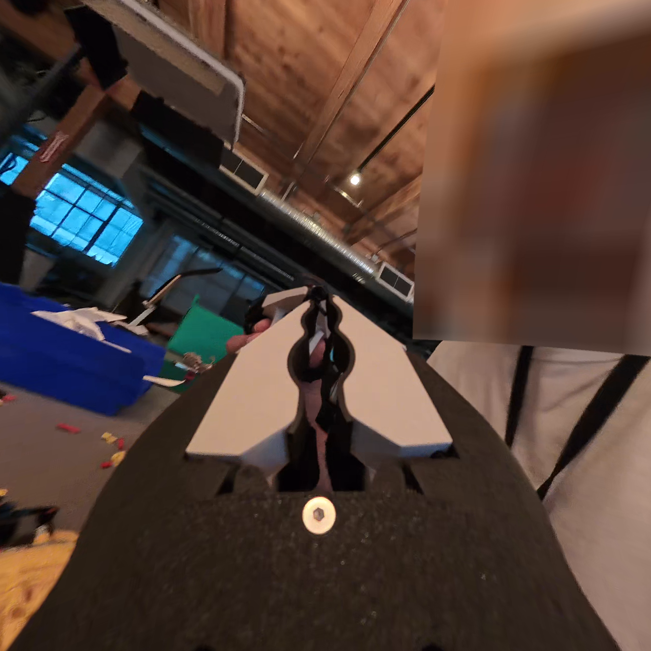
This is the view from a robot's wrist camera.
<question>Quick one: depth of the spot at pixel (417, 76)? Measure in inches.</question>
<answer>Roughly 88.2 in.</answer>
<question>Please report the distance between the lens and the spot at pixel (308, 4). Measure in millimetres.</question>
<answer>2155 mm from the camera.</answer>
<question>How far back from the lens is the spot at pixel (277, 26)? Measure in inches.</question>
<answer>The depth is 94.0 in.</answer>
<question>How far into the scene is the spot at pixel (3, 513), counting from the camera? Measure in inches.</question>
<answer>About 7.2 in from the camera.</answer>
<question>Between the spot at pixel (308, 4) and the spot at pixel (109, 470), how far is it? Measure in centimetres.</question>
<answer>326.8 cm or so.</answer>
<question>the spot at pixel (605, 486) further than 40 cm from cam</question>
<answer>No</answer>
